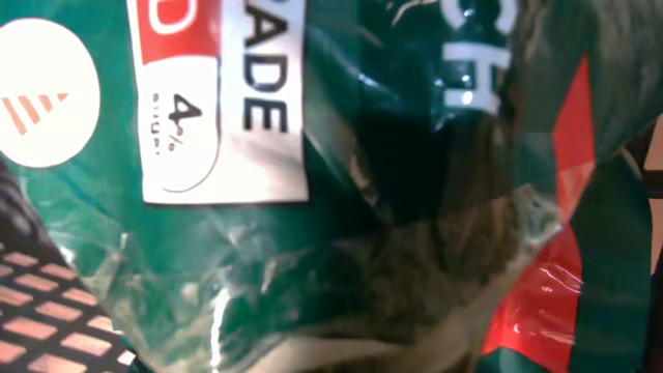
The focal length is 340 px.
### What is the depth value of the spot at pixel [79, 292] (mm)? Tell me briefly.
It's roughly 336 mm from the lens.

